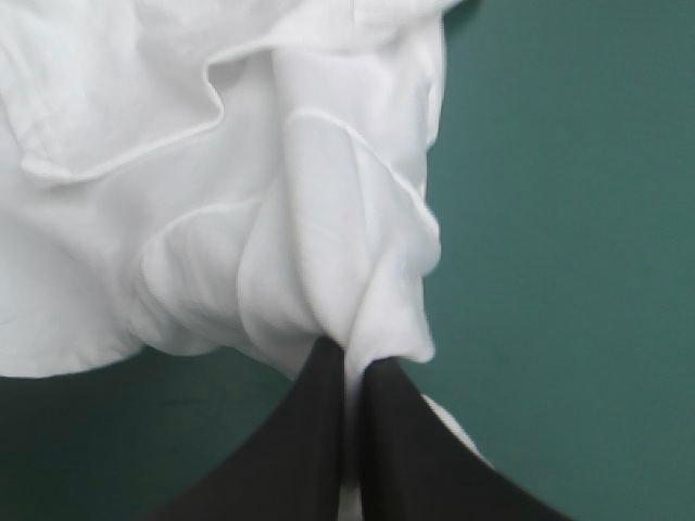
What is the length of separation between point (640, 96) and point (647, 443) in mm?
209

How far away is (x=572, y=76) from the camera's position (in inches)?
13.29

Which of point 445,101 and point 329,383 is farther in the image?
point 445,101

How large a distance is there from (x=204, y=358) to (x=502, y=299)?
177 mm

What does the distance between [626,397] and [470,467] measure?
11.49 inches

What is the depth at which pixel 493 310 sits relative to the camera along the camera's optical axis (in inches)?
12.56

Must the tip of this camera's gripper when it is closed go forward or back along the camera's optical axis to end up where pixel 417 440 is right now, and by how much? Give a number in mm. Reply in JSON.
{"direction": "back", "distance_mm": 43}

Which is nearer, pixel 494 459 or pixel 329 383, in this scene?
pixel 329 383

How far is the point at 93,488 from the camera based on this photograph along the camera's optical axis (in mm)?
291

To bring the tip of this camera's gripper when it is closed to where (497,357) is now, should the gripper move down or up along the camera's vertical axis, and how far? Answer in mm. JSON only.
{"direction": "down", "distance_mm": 40}

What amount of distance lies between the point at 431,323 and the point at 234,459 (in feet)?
0.83

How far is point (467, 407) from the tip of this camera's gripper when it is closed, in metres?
0.21

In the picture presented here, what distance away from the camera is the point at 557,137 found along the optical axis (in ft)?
1.09

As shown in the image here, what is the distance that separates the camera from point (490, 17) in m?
0.34

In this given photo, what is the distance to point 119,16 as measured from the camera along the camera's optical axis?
1.058 ft

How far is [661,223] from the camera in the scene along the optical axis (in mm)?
330

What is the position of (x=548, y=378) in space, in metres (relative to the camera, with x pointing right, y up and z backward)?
(0.118, -0.084, -0.316)

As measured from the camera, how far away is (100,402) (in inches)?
11.76

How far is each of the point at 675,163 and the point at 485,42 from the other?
13.9 centimetres

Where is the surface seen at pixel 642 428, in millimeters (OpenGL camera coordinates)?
(172, -112, -314)

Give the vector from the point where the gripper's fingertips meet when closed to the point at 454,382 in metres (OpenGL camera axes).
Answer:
(0.061, -0.053, -0.190)

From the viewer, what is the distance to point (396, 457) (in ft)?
0.24

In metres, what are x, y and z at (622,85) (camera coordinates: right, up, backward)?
(0.173, 0.094, -0.339)

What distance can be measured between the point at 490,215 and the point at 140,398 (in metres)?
0.23
